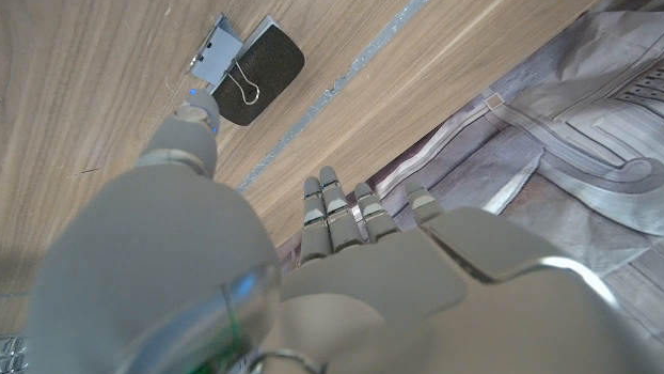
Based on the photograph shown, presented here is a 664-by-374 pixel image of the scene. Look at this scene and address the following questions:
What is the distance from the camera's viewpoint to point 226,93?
0.257 m

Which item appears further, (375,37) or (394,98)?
(394,98)

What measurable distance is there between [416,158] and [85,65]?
542 mm

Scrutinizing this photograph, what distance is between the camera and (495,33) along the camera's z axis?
0.374 meters

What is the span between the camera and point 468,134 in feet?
1.587

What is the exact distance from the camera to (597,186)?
37.5 cm

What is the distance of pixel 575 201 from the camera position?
38.6 cm

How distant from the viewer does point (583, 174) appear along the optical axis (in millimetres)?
386

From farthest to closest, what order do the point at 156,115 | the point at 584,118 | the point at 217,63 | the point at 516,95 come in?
the point at 516,95
the point at 584,118
the point at 156,115
the point at 217,63

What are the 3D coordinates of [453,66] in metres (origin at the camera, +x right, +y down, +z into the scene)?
(0.197, -0.180, 0.394)

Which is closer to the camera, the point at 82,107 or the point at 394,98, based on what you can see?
the point at 82,107

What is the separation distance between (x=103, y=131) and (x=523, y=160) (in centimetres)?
62.8

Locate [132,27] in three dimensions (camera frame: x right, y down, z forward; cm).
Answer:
(-17.5, -12.9, 21.1)

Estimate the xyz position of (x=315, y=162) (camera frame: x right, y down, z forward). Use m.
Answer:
(-0.032, -0.042, 0.456)

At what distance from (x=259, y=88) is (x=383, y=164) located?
358 millimetres

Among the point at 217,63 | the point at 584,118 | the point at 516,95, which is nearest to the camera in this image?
the point at 217,63

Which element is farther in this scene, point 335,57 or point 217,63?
point 335,57

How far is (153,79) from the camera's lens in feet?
0.810

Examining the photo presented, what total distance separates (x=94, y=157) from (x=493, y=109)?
645 millimetres

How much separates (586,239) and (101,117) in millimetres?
669

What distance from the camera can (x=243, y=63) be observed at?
0.785 ft

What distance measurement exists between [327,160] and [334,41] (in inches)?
8.32

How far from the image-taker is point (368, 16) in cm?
28.0
